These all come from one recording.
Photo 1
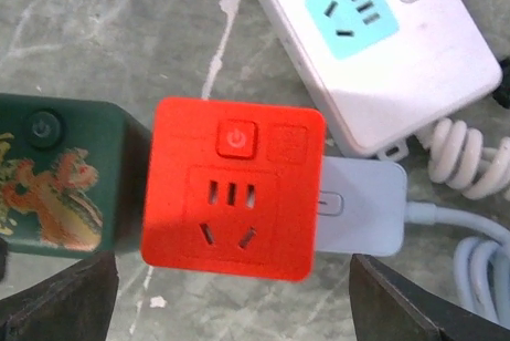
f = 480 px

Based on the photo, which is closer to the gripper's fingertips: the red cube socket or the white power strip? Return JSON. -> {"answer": "red cube socket"}
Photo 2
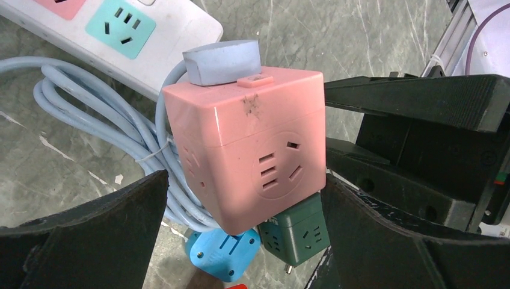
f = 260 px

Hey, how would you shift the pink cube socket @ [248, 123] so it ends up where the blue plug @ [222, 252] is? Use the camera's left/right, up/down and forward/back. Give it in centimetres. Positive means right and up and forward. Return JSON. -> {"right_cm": -2.9, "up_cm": -11.1, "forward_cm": 15.2}
